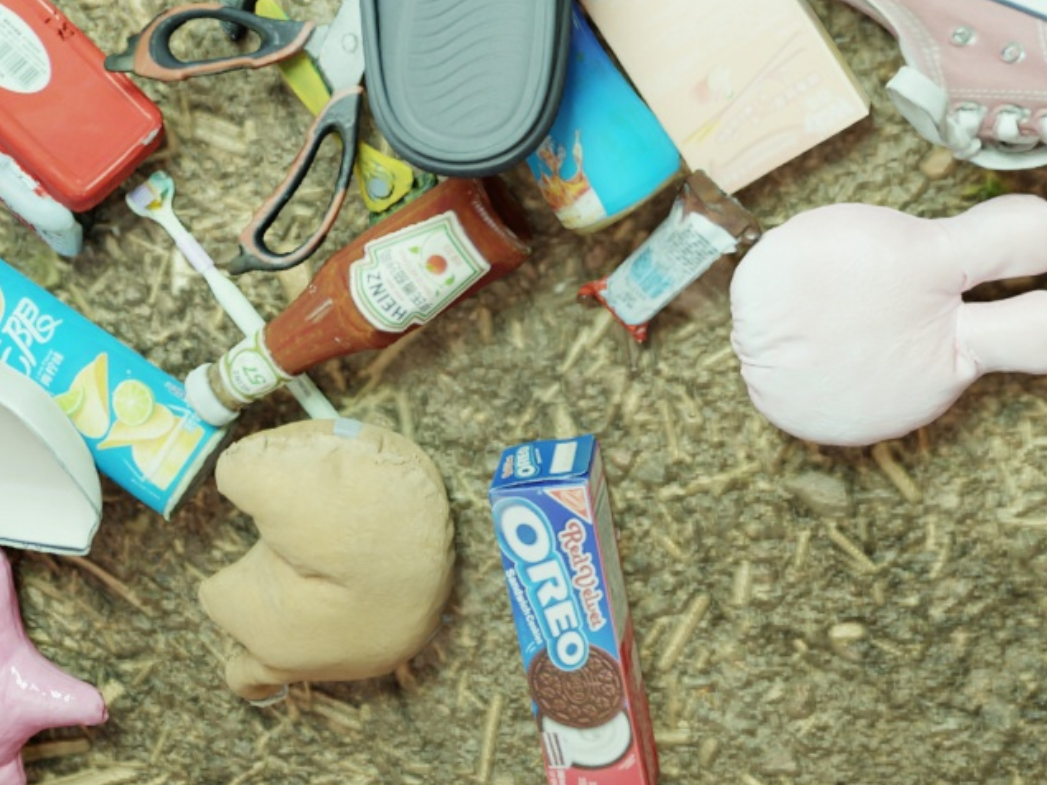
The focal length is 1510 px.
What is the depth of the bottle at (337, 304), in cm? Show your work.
Edges: (186, 400), (514, 201)
Actual span across the line of sight ≈ 20.2 cm
Apparent span = sqrt((514 - 186)^2 + (400 - 201)^2) = 384 px
Depth = focal length * actual span / apparent span = 1510 * 20.2 / 384 = 79.4 cm
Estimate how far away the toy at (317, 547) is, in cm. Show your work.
Edges: (326, 420), (326, 682)
Actual span across the line of sight ≈ 14.8 cm
Apparent span = 682 - 420 = 262 px
Depth = focal length * actual span / apparent span = 1510 * 14.8 / 262 = 85.3 cm
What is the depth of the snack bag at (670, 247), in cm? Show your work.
Edges: (730, 195), (614, 316)
Actual span across the line of sight ≈ 8.3 cm
Apparent span = sqrt((730 - 614)^2 + (316 - 195)^2) = 168 px
Depth = focal length * actual span / apparent span = 1510 * 8.3 / 168 = 74.6 cm
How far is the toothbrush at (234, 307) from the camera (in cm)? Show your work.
Edges: (140, 183), (339, 415)
Actual span across the line of sight ≈ 17.1 cm
Apparent span = sqrt((339 - 140)^2 + (415 - 183)^2) = 306 px
Depth = focal length * actual span / apparent span = 1510 * 17.1 / 306 = 84.4 cm
